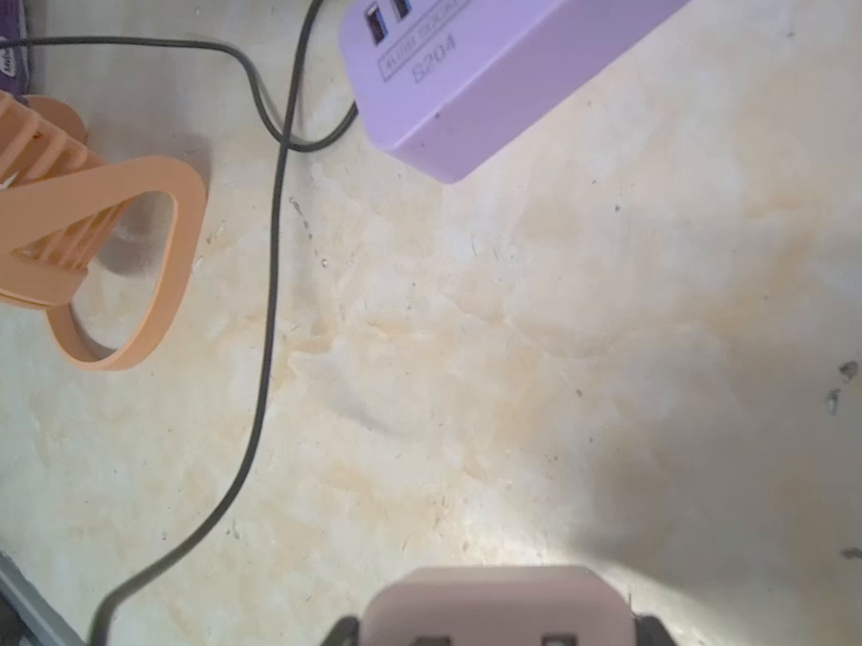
The fingertips will meet the power strip seen at column 569, row 3 after a gripper-frame move of 15 millimetres right, 87 millimetres up and 73 millimetres forward.
Lining the jaws up with the pink plug adapter seen at column 483, row 604 requires a translation of 2 millimetres left and 17 millimetres up.
